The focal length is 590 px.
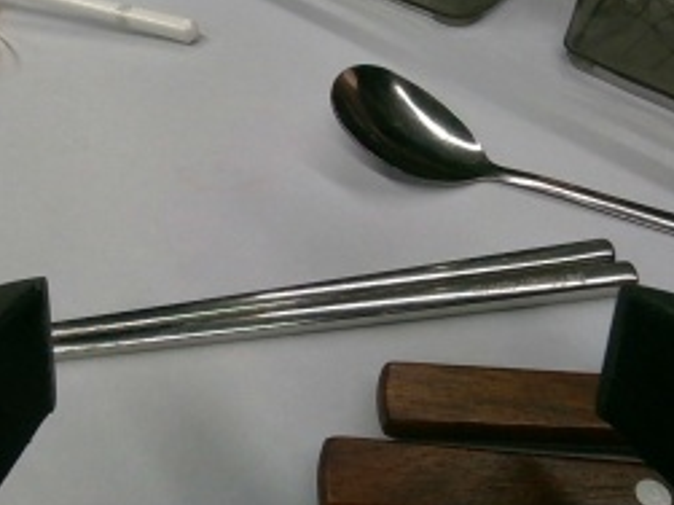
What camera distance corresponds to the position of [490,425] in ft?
0.39

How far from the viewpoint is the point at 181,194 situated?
0.18 meters

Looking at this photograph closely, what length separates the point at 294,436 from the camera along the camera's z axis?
129mm

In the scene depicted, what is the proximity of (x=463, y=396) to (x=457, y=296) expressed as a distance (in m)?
0.03

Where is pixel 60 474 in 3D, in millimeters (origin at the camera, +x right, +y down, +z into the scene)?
(-62, 50, 125)

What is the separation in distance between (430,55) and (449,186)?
0.211 feet

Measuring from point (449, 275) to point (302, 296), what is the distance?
38mm

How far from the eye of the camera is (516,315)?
146 mm

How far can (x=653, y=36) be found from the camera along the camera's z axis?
18.3 cm

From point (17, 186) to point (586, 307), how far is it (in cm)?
17.3

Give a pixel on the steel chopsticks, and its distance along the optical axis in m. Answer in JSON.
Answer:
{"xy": [328, 299], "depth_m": 0.149}

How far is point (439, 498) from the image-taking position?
0.364 ft

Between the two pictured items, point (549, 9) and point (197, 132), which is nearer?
point (197, 132)

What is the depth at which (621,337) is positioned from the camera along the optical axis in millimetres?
90

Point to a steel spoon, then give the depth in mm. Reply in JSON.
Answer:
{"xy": [409, 124], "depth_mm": 171}

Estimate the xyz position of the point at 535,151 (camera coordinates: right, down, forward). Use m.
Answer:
(0.058, -0.030, 0.180)

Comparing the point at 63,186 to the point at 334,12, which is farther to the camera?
the point at 334,12

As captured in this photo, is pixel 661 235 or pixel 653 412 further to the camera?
pixel 661 235

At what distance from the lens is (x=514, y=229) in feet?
0.53
